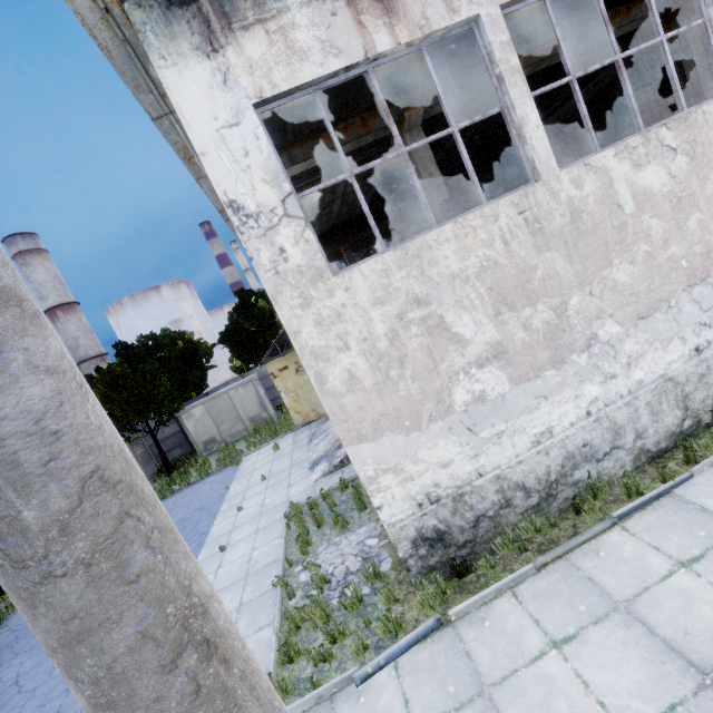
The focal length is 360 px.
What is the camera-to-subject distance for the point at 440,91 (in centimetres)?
556

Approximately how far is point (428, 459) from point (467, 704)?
2.94 meters

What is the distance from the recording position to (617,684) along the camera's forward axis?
384 centimetres

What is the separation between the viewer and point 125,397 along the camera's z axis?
66.6 ft

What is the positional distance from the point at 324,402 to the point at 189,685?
4.52 m

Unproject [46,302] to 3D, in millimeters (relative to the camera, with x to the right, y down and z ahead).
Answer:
(-56462, -9833, 64875)

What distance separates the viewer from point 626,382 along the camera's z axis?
627cm

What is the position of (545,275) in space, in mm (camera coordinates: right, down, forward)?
(3118, -1334, 5887)

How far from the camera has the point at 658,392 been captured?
638 centimetres

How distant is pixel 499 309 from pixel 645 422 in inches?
138

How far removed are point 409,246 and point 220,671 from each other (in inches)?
209

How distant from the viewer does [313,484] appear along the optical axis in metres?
12.2

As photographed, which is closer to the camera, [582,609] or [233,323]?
[582,609]

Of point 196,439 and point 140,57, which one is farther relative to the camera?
point 196,439

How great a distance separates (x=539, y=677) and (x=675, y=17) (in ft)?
48.4

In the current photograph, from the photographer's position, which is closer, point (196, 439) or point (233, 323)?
point (196, 439)

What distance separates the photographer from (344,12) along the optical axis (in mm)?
5121

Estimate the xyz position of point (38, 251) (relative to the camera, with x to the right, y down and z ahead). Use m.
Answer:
(-58.16, -19.25, 65.19)

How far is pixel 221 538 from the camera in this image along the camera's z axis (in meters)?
11.4

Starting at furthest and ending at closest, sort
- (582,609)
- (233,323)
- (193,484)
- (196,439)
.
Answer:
(233,323) > (196,439) > (193,484) > (582,609)

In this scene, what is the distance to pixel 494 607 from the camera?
5258 mm

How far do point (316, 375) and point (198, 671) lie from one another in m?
4.48

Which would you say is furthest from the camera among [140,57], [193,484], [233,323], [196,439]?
[233,323]
